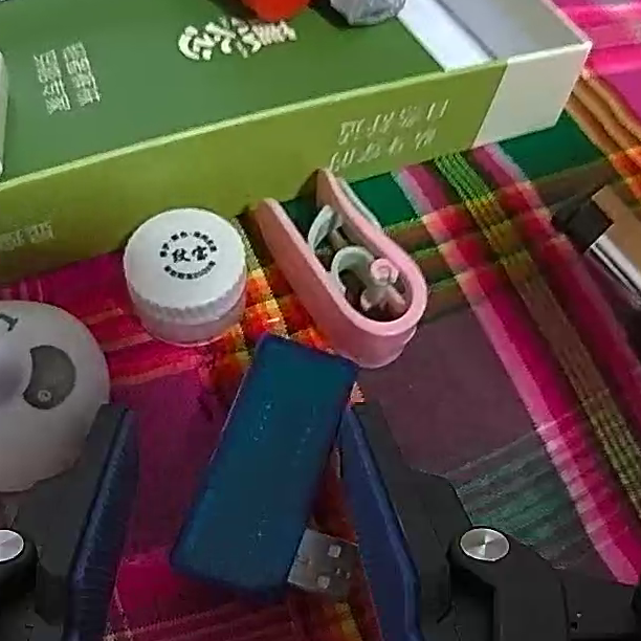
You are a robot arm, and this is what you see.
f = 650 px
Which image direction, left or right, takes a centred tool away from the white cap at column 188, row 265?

right

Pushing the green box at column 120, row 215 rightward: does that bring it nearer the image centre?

yes

